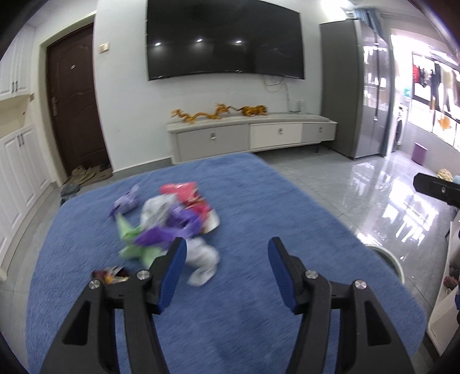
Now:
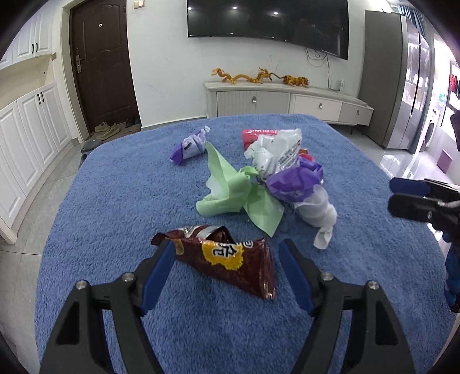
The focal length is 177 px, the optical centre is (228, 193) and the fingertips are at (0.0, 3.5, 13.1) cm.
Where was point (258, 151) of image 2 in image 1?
[141, 216]
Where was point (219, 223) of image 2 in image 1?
[131, 265]
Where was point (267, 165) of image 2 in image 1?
[143, 227]
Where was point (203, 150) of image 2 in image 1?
[132, 207]
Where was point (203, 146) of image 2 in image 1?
[130, 204]
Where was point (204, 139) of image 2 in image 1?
[132, 198]
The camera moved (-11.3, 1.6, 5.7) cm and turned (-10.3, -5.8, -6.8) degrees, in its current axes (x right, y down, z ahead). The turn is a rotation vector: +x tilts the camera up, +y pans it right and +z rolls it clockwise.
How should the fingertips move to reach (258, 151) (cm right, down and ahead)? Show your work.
Same point in image 1: (141, 216)
Lens distortion: too large to triangulate
Estimated depth ≈ 15.1 cm
Right of the camera ≈ 2.7 cm
Down from the camera ≈ -3.7 cm
From the fingertips = (right, down, depth) − fingertips = (2.7, -3.7, 15.1) − (0.0, 3.5, 13.1) = (2.7, -7.2, 2.0) cm
Between the fingers? no
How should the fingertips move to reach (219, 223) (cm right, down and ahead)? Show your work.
Same point in image 1: (131, 265)
Lens distortion: too large to triangulate
Estimated depth ≈ 17.5 cm
Right of the camera = (x − centre x) × depth / focal length = (219 − 228) × 17.5 / 177 = -0.9 cm
Down from the camera = (y − centre y) × depth / focal length = (223 − 193) × 17.5 / 177 = 3.0 cm
From the fingertips = (right, down, depth) − fingertips = (-0.9, 3.0, 17.5) − (0.0, 3.5, 13.1) = (-0.9, -0.5, 4.4) cm
Between the fingers? no
